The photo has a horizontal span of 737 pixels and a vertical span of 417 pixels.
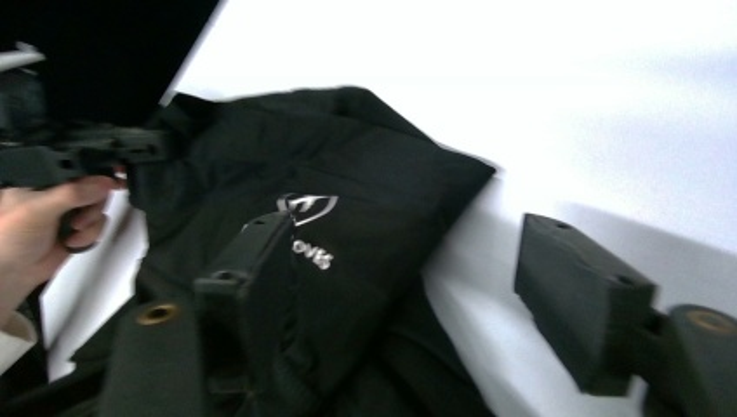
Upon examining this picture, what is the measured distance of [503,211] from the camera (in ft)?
0.517

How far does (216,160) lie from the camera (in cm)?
28.6

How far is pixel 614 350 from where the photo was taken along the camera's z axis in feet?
0.235

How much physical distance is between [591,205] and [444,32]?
0.122m

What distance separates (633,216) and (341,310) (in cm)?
11.7

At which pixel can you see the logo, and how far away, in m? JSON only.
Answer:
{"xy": [308, 216], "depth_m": 0.200}

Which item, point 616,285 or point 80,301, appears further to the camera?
point 80,301

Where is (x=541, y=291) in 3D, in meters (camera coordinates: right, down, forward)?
(0.043, 0.020, 0.093)

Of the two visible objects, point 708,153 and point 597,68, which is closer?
point 708,153

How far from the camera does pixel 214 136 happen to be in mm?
299

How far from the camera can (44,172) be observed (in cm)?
27.5

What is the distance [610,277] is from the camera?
7.0 cm

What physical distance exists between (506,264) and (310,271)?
8.9 cm

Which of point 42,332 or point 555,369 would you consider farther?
point 42,332

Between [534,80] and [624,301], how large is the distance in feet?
0.409

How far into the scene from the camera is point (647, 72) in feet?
0.457

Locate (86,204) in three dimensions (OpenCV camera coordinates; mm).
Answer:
(-223, -4, 297)

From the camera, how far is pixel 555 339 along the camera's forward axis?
0.088 metres
